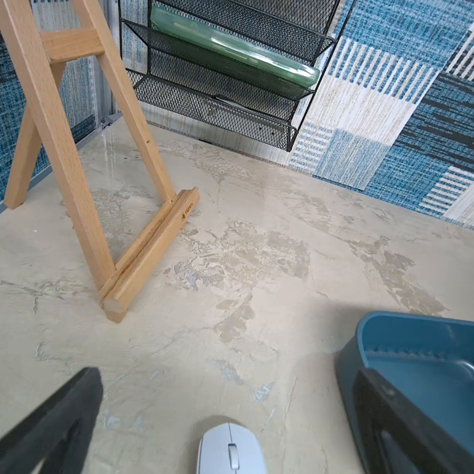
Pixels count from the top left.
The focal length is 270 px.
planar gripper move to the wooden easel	131 millimetres left, then 107 millimetres up.
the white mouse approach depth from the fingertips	48 millimetres.
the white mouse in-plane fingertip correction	0 millimetres right, then 150 millimetres down.
